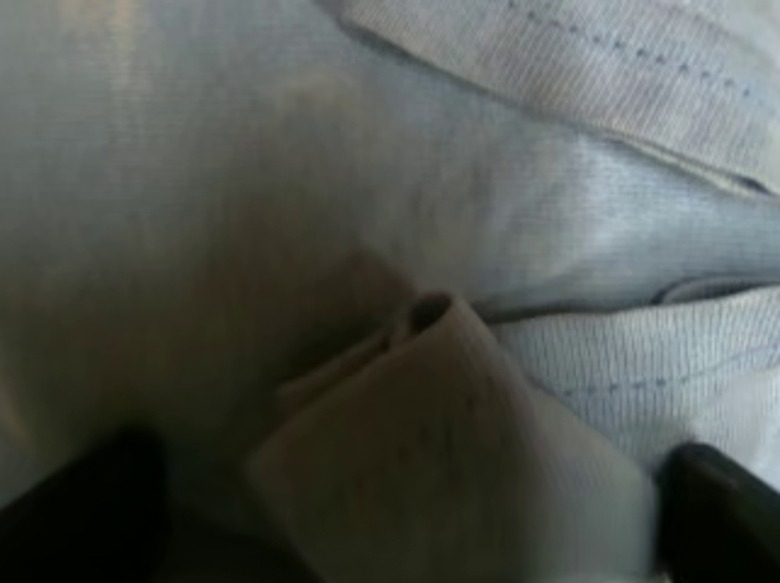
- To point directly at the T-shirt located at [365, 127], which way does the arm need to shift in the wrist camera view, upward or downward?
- Needs to go up.
